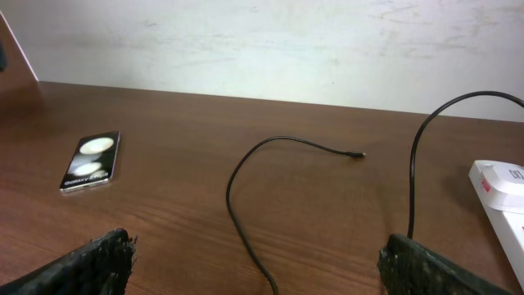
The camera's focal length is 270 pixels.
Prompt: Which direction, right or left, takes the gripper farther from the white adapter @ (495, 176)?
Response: Left.

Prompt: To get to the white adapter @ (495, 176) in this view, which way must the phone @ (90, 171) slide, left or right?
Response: Right.

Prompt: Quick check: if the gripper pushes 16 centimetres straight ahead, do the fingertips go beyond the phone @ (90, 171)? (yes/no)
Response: No.

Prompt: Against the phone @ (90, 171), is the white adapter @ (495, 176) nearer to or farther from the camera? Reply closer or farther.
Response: Closer.

